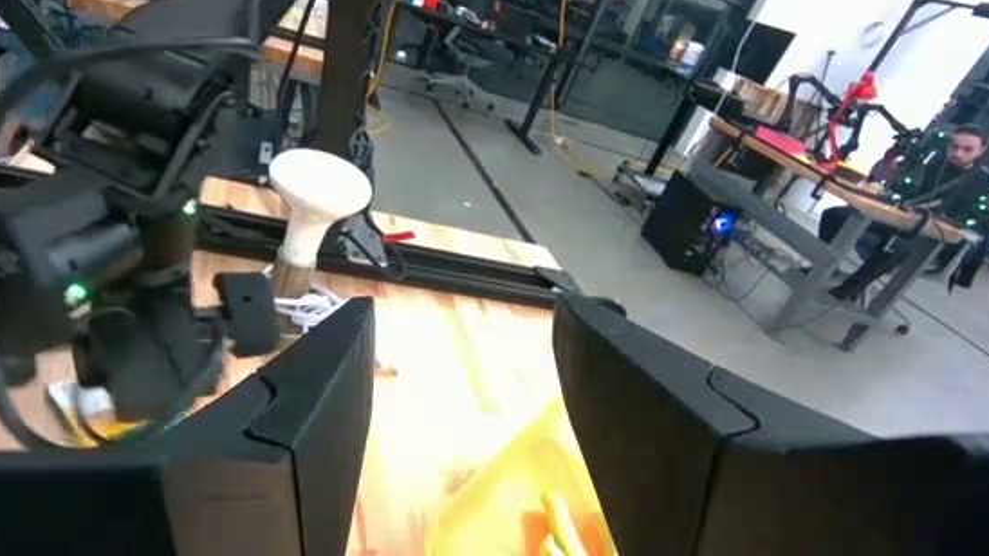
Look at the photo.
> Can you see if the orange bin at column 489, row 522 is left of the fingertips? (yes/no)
no
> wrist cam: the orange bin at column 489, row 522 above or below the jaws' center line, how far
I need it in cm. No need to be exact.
down 33
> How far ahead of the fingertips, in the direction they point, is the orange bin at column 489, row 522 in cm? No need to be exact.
26
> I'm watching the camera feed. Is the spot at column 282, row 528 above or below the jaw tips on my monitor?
below
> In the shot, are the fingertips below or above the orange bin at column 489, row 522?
above
